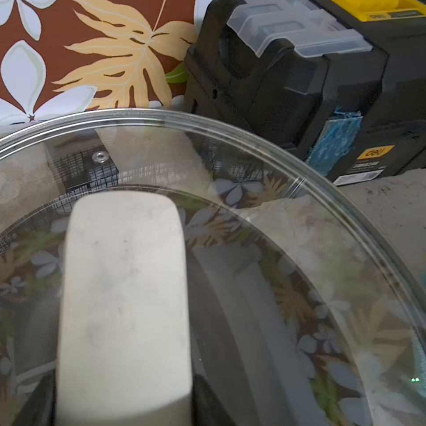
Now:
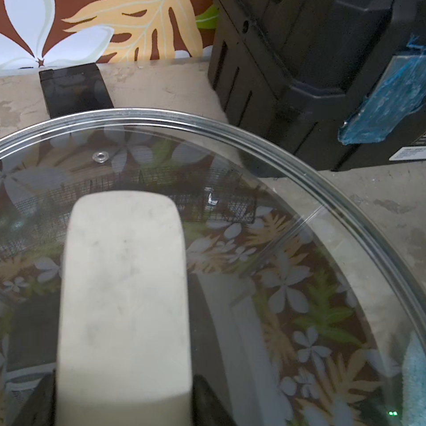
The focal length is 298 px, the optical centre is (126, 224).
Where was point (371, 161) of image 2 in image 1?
hidden
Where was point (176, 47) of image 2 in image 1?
[150, 98]
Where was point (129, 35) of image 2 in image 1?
[110, 91]
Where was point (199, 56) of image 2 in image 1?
[170, 104]
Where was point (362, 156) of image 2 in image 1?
hidden
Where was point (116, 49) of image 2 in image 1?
[99, 103]
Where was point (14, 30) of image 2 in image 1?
[9, 93]
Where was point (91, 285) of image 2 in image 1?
moved
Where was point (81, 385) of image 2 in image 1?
moved
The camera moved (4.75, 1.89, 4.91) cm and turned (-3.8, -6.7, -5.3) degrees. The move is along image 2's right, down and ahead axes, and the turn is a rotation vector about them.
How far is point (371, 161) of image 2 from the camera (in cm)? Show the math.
Match in image 1: hidden, so can't triangulate
Depth ≈ 33.0 cm
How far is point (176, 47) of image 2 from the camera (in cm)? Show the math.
Match in image 1: (150, 98)
Lens distortion: small, but non-square pixels can throw off triangulation
Depth ≈ 46.8 cm
